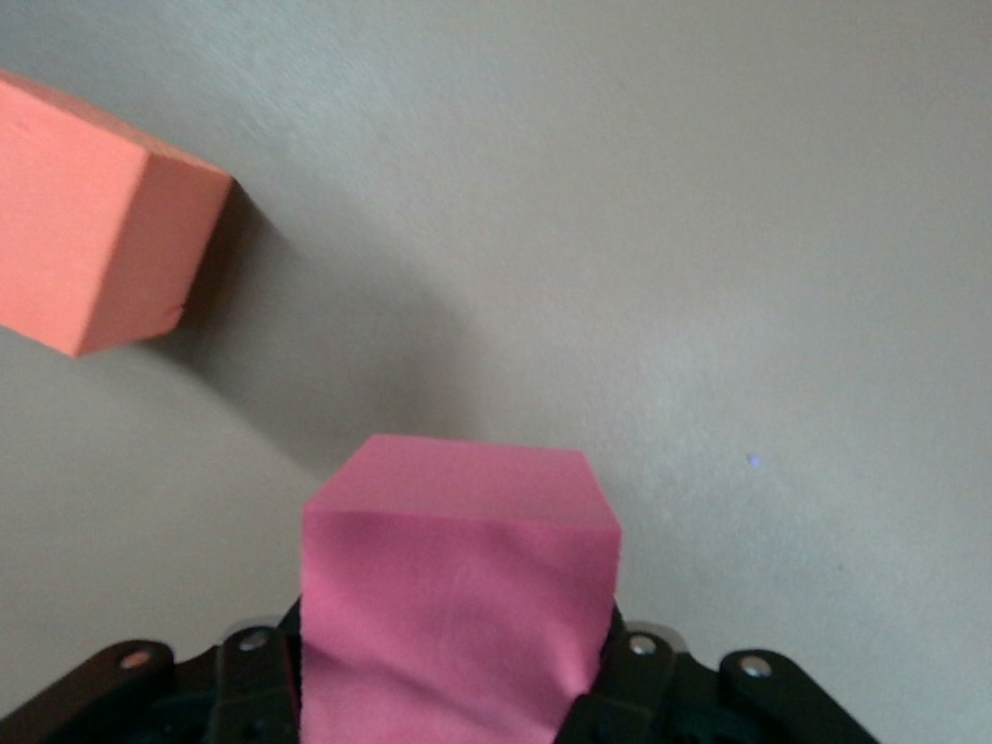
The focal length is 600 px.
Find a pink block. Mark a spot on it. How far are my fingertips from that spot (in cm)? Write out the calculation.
Where the fingertips would meet: pixel (463, 605), depth ≈ 16.4 cm
Pink block: pixel (459, 558), depth ≈ 11.0 cm
Forward = object depth − fingertip depth = 11.0 − 16.4 = -5.4 cm
Right of the fingertips ≈ 0.3 cm
Down from the fingertips ≈ -2.9 cm
Distance = √(forward² + right² + down²) = √((-5.4)² + 0.3² + (-2.9)²) = 6.1 cm
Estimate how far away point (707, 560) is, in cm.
25.5
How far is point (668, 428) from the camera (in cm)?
24.3
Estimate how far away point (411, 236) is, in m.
0.223
